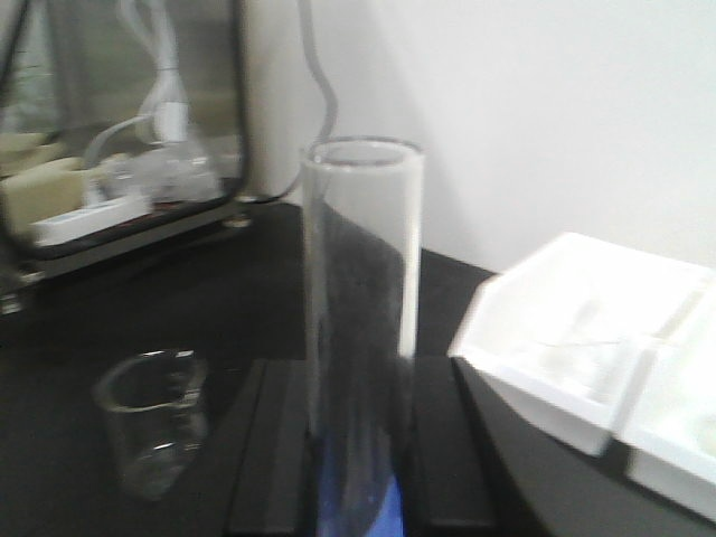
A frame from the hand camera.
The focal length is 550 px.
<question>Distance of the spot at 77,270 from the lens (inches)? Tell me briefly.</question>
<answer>About 32.6 inches from the camera.</answer>
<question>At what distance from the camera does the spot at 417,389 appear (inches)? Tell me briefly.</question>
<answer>The depth is 3.8 inches.</answer>
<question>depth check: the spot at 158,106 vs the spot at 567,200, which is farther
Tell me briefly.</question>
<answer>It's the spot at 158,106.</answer>
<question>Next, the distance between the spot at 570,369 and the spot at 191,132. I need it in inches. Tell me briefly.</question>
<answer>I'd say 25.3 inches.</answer>
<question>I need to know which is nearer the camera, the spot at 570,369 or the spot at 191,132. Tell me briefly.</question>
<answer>It looks like the spot at 570,369 is nearer.</answer>
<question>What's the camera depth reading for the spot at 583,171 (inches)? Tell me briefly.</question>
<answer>Around 27.3 inches.</answer>
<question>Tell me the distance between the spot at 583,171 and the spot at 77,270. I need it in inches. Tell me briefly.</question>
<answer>~28.5 inches</answer>
